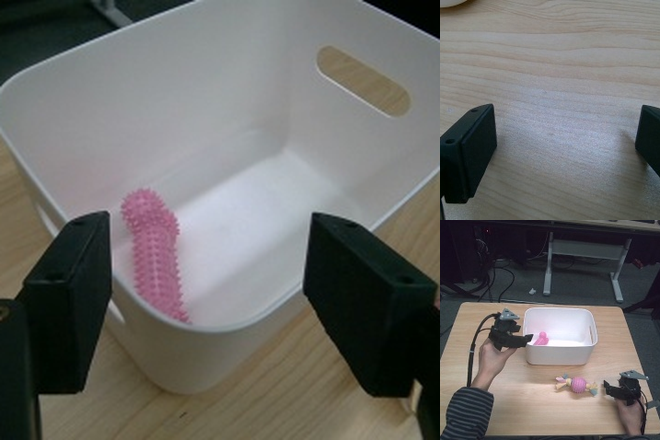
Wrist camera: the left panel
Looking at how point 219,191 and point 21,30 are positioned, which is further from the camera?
point 21,30

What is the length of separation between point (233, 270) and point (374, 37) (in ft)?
0.65

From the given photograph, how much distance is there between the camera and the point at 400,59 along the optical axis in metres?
0.29

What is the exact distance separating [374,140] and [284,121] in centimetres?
8.7

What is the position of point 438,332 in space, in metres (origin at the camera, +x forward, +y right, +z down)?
(0.072, 0.037, 0.019)

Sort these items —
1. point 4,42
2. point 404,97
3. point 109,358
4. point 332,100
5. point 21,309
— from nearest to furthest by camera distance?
point 21,309, point 109,358, point 332,100, point 404,97, point 4,42

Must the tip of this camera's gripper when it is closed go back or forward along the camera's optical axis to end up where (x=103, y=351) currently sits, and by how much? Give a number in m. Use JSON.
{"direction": "forward", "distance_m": 0.156}

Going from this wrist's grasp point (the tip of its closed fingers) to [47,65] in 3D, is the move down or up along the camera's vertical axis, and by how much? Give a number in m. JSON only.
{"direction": "up", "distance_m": 0.093}

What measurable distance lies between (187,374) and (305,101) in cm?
26.0

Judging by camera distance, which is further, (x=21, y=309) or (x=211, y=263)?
(x=211, y=263)

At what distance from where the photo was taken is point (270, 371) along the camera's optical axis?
0.931ft

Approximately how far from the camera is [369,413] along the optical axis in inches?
10.98

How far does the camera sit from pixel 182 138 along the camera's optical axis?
1.152 ft

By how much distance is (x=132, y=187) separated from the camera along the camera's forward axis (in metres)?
0.34

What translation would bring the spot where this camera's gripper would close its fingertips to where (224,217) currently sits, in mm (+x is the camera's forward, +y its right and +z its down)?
(232, 8, -10)

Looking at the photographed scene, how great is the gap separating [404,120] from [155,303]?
225 mm

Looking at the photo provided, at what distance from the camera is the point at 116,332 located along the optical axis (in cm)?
25.5

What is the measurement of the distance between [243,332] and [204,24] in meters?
0.23

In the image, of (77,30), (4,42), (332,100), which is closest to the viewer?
(332,100)

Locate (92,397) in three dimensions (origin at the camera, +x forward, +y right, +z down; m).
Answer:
(0.252, -0.084, 0.116)

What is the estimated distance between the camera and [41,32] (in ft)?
5.27

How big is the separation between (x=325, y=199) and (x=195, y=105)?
0.14 m

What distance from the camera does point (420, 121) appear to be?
30.2cm

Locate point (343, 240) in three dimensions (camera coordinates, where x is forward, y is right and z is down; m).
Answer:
(0.090, 0.026, 0.005)

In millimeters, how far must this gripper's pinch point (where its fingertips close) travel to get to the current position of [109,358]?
191

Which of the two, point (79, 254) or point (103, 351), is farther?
point (103, 351)

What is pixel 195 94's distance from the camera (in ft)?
1.07
